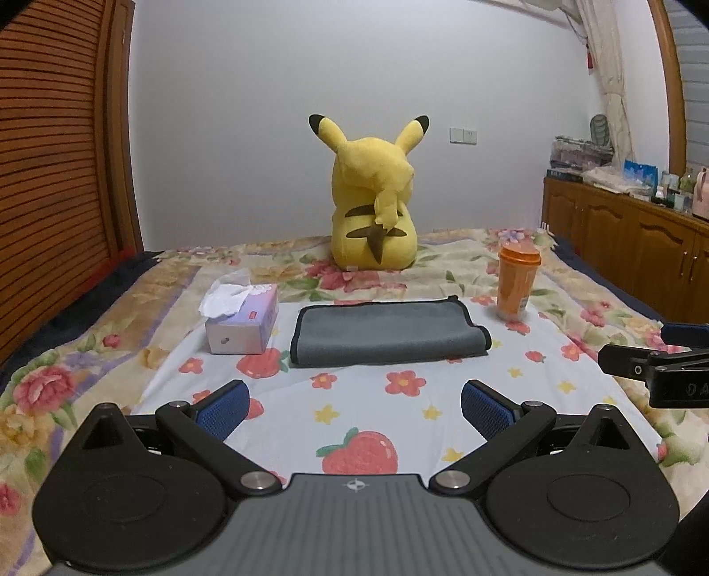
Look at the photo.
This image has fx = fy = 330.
Distance from camera: which is greater, the bed sheet near (377, 412) or the point at (392, 550)?
bed sheet near (377, 412)
Work out how far the point at (566, 173) is from the camera's viewpoint. (in inches) Number only.
60.4
How far do you reckon the bed sheet near (377, 412) is from the point at (313, 79) (inches)? Number only.
68.6
Along the viewing direction, how far away is the point at (136, 163) (inches)? Number only.
59.7
How much more distant than the point at (624, 258) is the point at (313, 79) (inches)? Number only.
11.1
If I drew a straight line from the point at (136, 163) to the point at (624, 362), how long would it be (inches)? Number only.
87.2
Depth reading at the point at (496, 432) (inches)? Number only.
4.1
